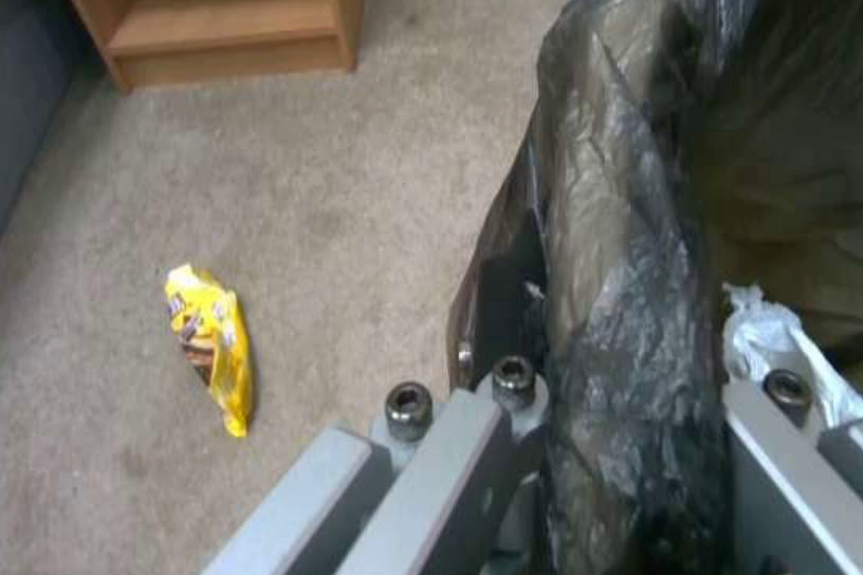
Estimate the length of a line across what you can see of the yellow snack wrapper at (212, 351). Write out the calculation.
Real size ≈ 7.2 cm
Opposite edges: (188, 358), (248, 341)
Size in pixels = √((248 - 188)² + (358 - 341)²) = 62 px
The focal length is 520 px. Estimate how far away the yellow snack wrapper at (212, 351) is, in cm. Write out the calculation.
Distance from the camera = focal length · real size / size in pixels = 520 · 7.2 / 62 = 60.4 cm
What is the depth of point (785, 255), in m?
0.250
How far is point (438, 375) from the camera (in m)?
0.586
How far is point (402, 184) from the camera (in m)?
0.740
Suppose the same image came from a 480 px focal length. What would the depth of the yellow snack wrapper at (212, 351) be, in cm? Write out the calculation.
Distance from the camera = focal length · real size / size in pixels = 480 · 7.2 / 62 = 55.7 cm
